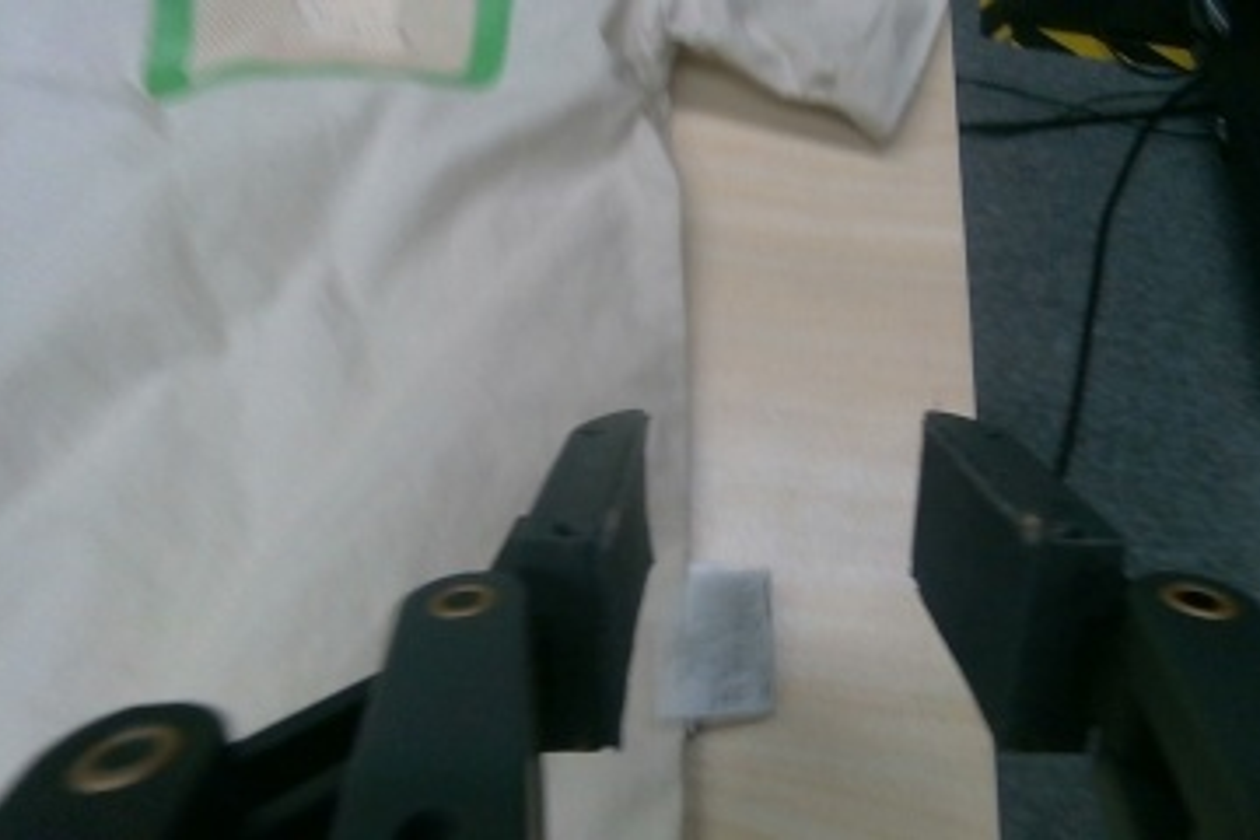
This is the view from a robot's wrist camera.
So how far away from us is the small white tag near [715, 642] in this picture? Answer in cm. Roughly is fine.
Maybe 15 cm.
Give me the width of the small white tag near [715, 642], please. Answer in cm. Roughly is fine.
It measures about 2 cm.
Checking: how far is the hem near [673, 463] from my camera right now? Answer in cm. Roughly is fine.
Depth: 16 cm.
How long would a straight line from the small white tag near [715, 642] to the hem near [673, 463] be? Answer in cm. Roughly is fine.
That's roughly 4 cm.
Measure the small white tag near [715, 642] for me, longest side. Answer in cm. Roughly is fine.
It's 3 cm long.
